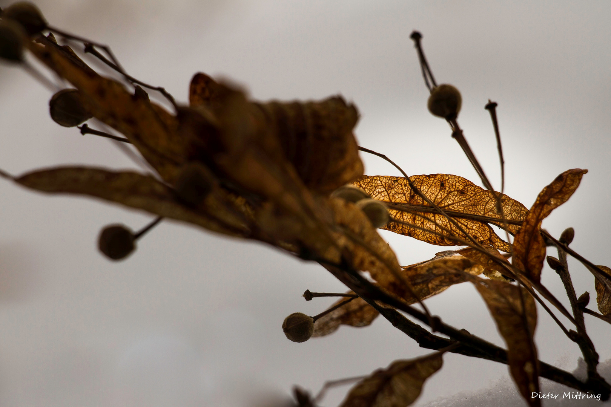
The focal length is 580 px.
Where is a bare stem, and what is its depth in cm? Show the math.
Location: (499, 145)
Edges: (489, 100), (501, 193)
Size in pixels = sqrt((501 - 489)^2 + (193 - 100)^2) = 94 px
Actual size: about 2.0 cm
Depth = focal length * actual size / size in pixels = 580 * 2.0 / 94 = 12.3 cm
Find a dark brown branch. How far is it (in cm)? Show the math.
Location: (470, 351)
Edges: (363, 298), (591, 388)
Size in pixels = sqrt((591 - 363)^2 + (388 - 298)^2) = 245 px
Actual size: about 5.6 cm
Depth = focal length * actual size / size in pixels = 580 * 5.6 / 245 = 13.3 cm
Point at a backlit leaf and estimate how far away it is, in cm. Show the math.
Location: (450, 201)
Edges: (353, 182), (521, 222)
Size in pixels = sqrt((521 - 353)^2 + (222 - 182)^2) = 173 px
Actual size: about 4.7 cm
Depth = focal length * actual size / size in pixels = 580 * 4.7 / 173 = 15.8 cm
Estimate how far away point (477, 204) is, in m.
0.159
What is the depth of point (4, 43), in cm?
9.3
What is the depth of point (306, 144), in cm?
9.9
